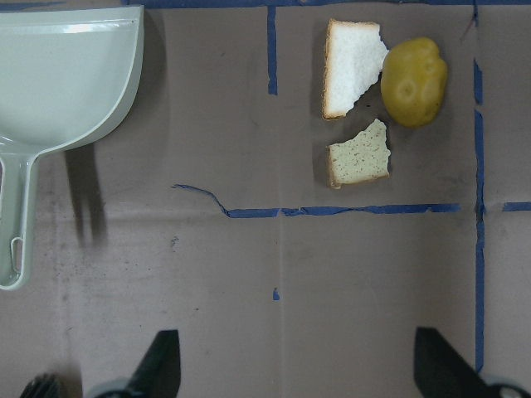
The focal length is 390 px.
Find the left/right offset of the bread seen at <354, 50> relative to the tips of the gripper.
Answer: right 83 millimeters
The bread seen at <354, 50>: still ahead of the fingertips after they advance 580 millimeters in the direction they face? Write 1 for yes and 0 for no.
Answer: 0
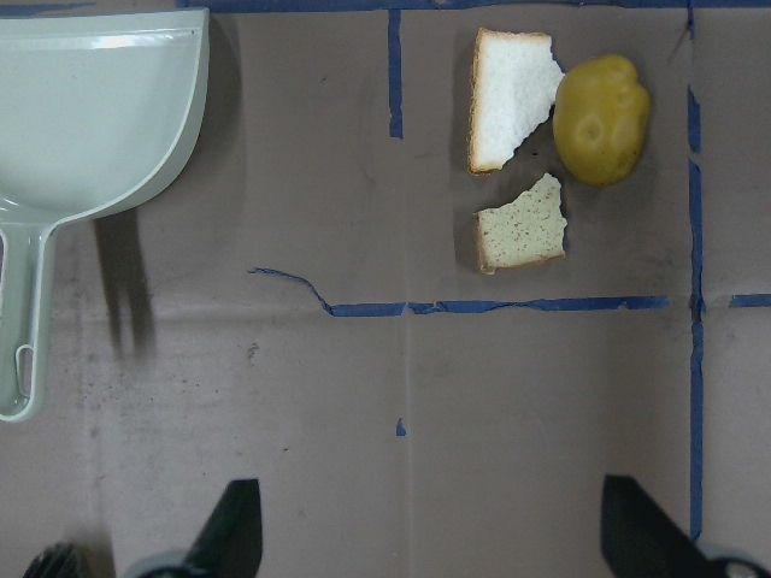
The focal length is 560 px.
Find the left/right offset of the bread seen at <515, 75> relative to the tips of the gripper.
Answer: right 83 millimeters
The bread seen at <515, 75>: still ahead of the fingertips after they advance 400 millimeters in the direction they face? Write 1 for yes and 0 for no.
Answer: 0
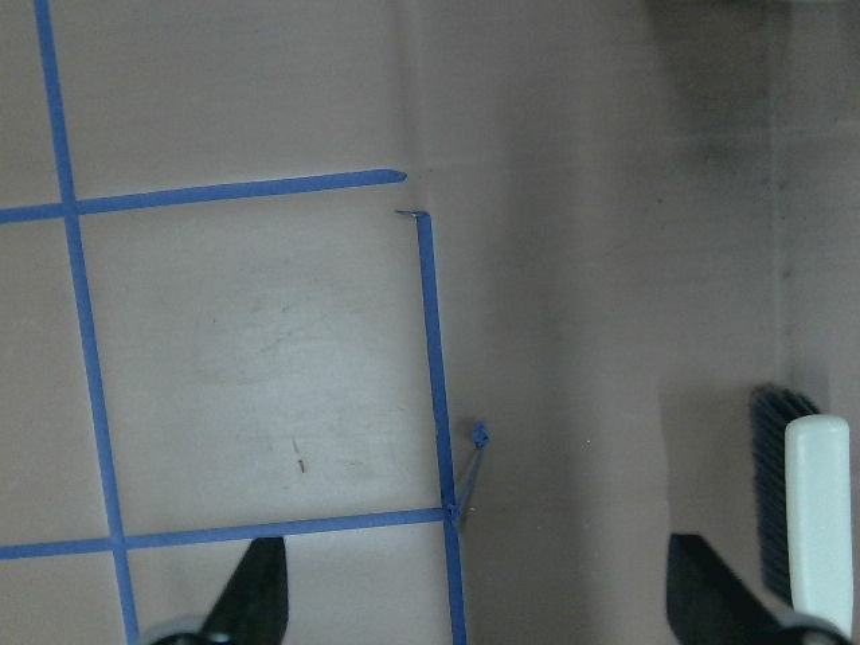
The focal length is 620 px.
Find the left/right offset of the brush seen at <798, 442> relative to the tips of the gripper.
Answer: right 211 millimeters
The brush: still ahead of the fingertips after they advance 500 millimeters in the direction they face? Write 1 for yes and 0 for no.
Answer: 0
